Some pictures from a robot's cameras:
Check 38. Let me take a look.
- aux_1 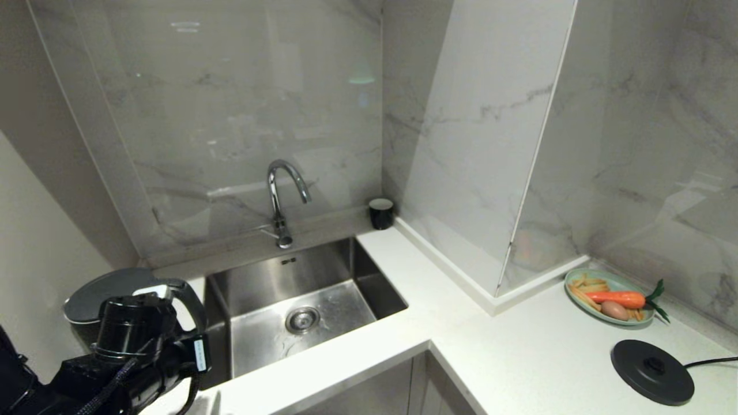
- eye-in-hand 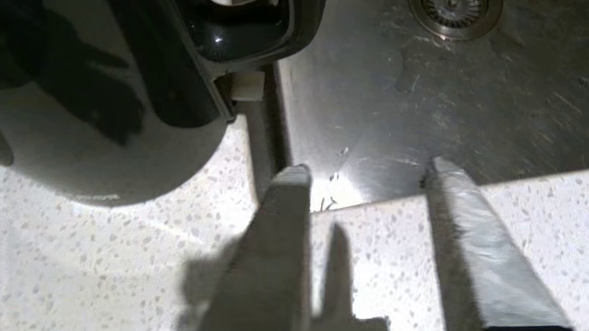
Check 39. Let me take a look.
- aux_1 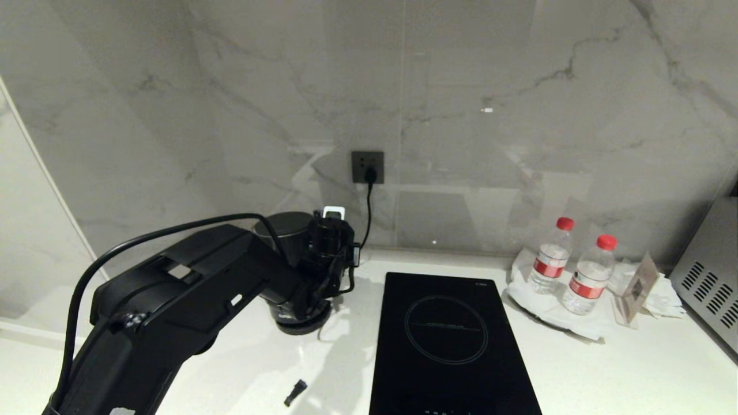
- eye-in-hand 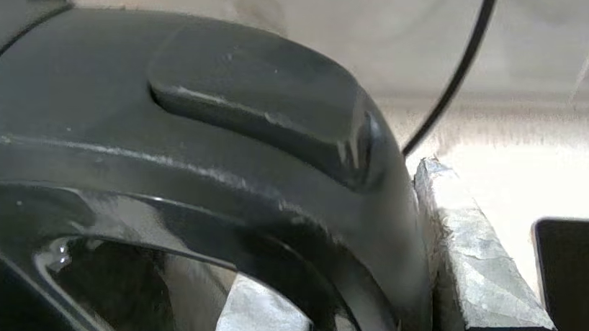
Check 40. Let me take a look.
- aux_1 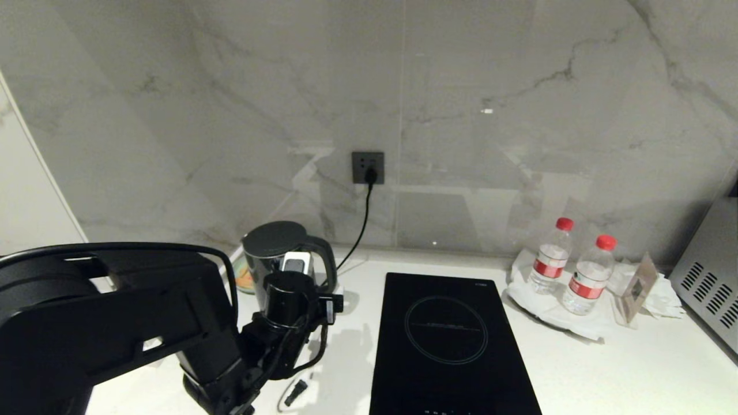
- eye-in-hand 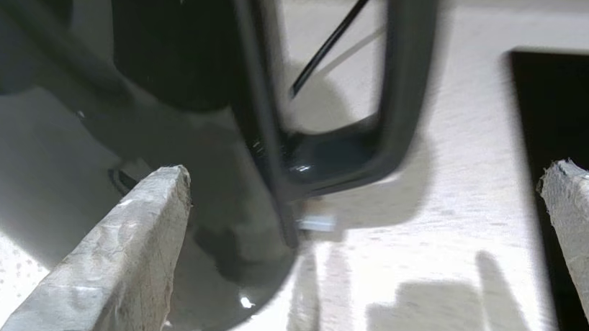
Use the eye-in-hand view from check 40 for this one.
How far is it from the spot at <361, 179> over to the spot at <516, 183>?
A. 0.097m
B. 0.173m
B
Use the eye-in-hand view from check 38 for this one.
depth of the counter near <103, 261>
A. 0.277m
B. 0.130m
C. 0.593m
A
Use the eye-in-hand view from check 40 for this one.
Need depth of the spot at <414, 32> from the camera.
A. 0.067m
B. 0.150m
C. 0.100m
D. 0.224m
B
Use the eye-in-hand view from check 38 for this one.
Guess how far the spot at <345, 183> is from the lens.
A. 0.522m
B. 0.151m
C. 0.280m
A
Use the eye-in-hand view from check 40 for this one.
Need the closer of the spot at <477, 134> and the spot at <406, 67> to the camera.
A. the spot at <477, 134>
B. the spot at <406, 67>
B
